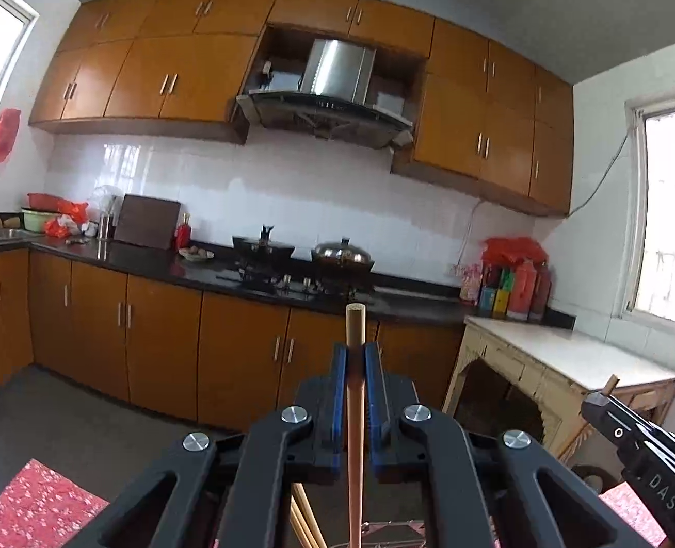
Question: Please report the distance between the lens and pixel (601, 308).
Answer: Maybe 1.25 metres.

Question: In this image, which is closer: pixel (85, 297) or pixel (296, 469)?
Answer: That's pixel (296, 469).

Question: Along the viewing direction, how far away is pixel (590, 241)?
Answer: Its depth is about 1.39 metres.

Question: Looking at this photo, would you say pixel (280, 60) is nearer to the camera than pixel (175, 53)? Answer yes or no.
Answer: no

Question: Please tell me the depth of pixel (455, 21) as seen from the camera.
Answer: Approximately 1.35 metres.

